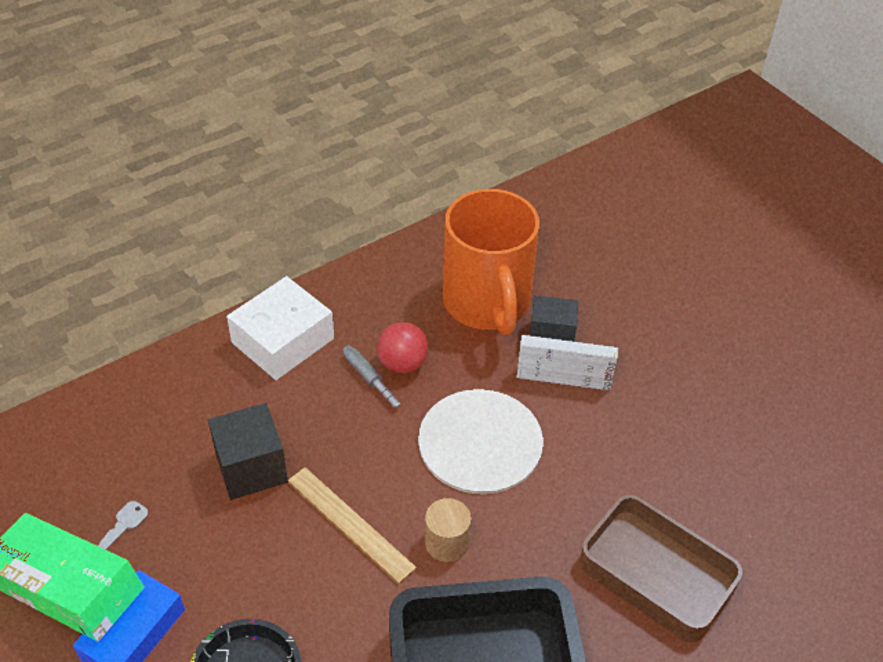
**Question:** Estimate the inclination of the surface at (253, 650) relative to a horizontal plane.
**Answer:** about 0°

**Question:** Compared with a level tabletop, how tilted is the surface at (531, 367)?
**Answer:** about 90°

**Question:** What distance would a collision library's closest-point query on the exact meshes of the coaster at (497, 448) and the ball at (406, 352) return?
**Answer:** about 32 millimetres

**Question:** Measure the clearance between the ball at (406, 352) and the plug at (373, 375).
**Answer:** about 7 millimetres

